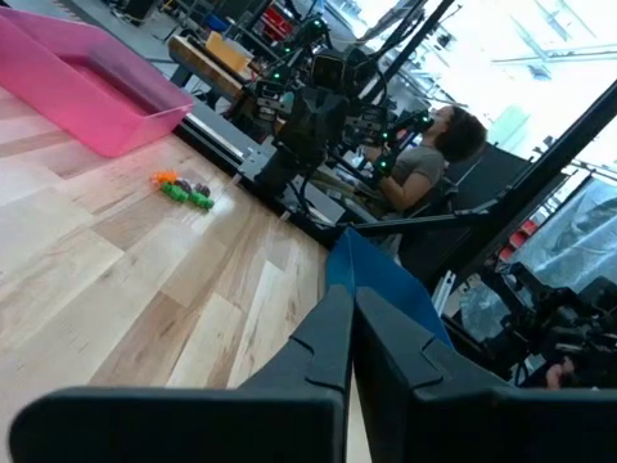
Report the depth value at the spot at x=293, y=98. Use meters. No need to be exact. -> 0.57 meters
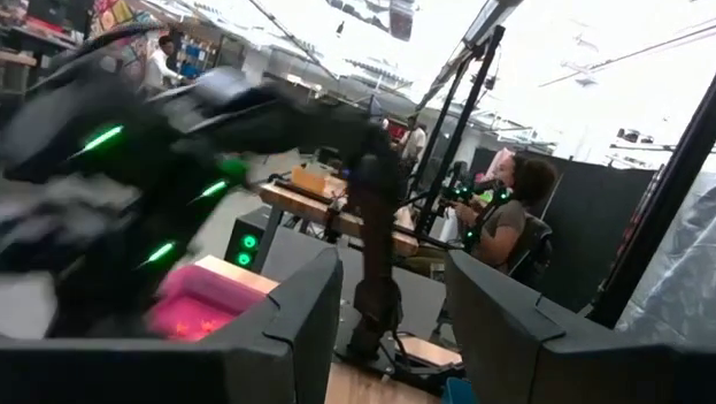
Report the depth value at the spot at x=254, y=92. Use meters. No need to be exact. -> 0.28 meters
